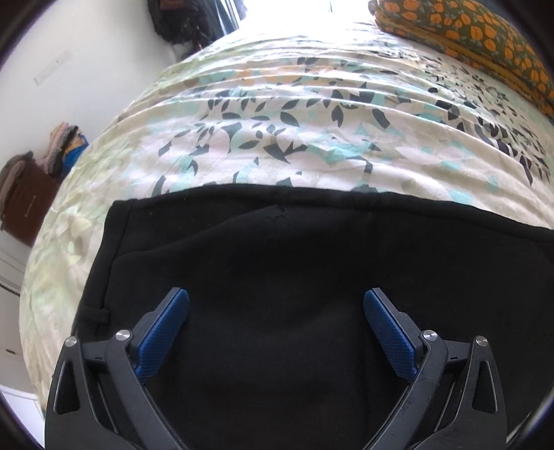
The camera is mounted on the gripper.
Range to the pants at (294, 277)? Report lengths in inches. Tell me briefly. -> In this image, the depth of the pants at (294, 277) is roughly 4.4in.
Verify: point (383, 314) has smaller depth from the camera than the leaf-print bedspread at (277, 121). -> Yes
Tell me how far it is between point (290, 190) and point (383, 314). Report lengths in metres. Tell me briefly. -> The real-world distance between point (290, 190) and point (383, 314) is approximately 0.099m.
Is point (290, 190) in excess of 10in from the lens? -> No
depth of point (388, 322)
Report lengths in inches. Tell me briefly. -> In this image, the depth of point (388, 322) is roughly 3.1in.
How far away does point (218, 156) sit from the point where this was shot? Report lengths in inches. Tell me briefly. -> Along the camera's viewing axis, point (218, 156) is 7.5in out.
